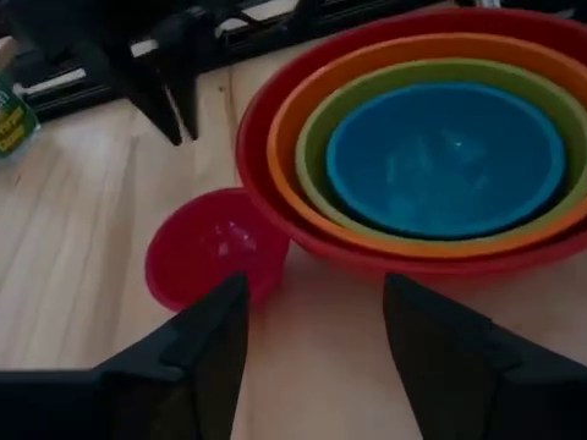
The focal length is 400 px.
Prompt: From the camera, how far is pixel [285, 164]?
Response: 28.4 cm

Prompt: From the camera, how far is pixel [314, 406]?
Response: 26.2 cm

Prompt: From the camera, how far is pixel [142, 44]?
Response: 29.8 cm

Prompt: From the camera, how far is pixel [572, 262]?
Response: 28.2 cm

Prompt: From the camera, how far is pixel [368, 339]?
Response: 28.3 cm

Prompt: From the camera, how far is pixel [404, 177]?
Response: 31.5 cm

